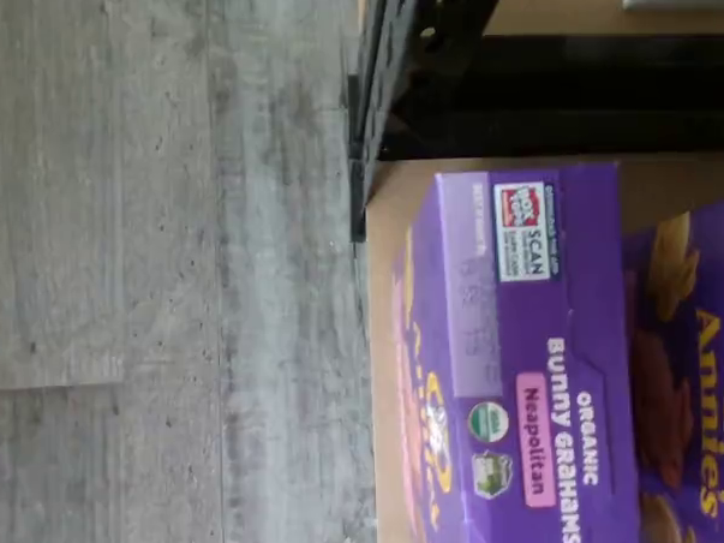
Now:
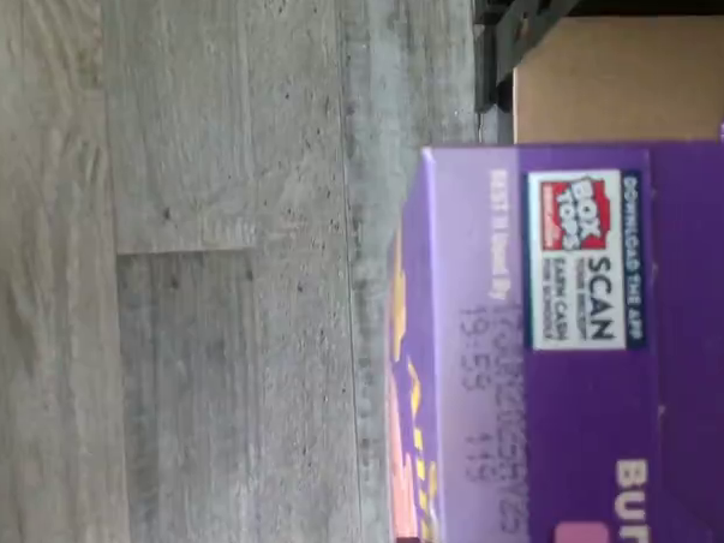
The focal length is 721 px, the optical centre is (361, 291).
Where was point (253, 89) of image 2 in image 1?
[127, 222]
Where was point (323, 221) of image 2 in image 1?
[195, 353]
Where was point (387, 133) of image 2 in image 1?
[262, 264]
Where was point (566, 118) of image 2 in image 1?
hidden
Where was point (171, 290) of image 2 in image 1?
[33, 426]
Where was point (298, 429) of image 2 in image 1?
out of view
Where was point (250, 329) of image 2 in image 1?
[114, 467]
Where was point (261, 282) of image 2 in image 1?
[127, 417]
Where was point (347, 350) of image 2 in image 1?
[217, 488]
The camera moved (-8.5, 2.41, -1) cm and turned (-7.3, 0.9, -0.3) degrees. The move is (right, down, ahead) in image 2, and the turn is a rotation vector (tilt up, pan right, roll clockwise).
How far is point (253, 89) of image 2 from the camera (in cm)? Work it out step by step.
Same point in image 1: (127, 222)
Lens distortion: small
Without the rotation = (127, 222) rotated by (7.3, -0.9, 0.3) degrees = (110, 126)
Disparity in x = 110 - 253 = -143 px
Pixels from centre = 110 - 361 = -251 px
Depth = (focal length * move right - pixels from centre * move ahead) / disparity = (721 * (-8.5) - (-251) * (-1)) / (-143) = (-6128.5 - 251) / (-143) = -6379.5 / (-143) = 44.6 cm
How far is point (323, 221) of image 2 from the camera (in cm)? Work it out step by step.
Same point in image 1: (195, 353)
Lens distortion: small
Without the rotation = (195, 353) rotated by (7.3, -0.9, 0.3) degrees = (183, 260)
Disparity in x = 183 - 323 = -140 px
Pixels from centre = 183 - 361 = -178 px
Depth = (focal length * move right - pixels from centre * move ahead) / disparity = (721 * (-8.5) - (-178) * (-1)) / (-140) = (-6128.5 - 178) / (-140) = -6306.5 / (-140) = 45.0 cm
